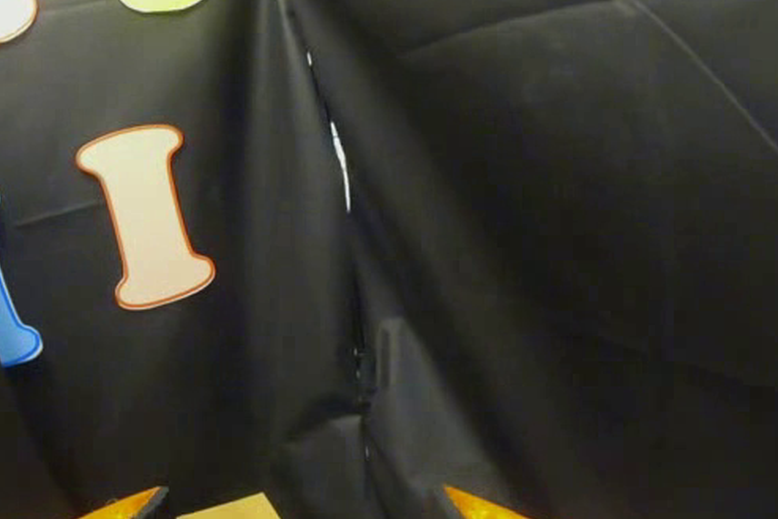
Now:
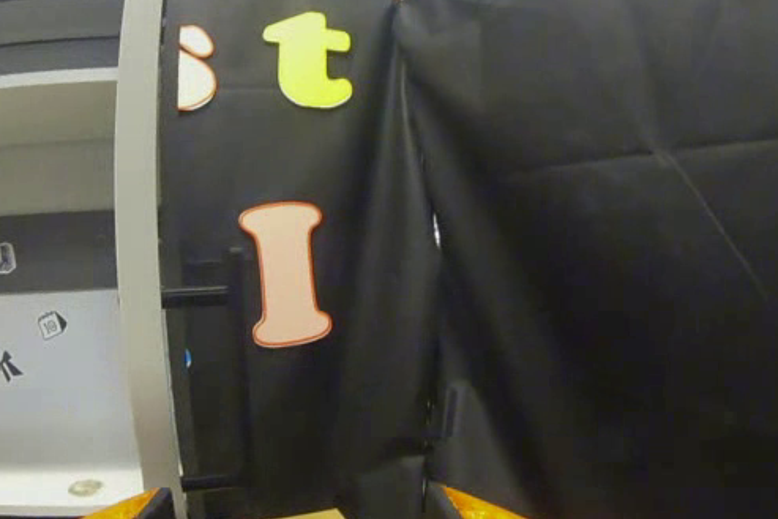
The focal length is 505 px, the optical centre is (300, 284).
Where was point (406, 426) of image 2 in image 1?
[332, 381]
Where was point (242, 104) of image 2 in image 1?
[71, 25]
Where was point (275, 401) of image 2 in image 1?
[159, 373]
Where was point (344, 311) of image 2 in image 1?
[235, 249]
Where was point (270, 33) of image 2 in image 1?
out of view
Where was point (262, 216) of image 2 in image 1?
[105, 150]
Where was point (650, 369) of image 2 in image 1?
[639, 309]
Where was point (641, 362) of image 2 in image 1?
[624, 298]
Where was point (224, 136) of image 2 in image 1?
[51, 65]
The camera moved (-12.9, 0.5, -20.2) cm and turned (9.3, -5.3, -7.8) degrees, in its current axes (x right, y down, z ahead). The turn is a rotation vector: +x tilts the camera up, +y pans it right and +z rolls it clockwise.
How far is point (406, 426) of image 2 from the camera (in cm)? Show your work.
Match in image 1: (332, 381)
Lens distortion: too large to triangulate
Depth by eye ≈ 105.2 cm
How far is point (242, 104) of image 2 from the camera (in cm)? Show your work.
Match in image 1: (71, 25)
Lens distortion: too large to triangulate
Depth by eye ≈ 97.6 cm
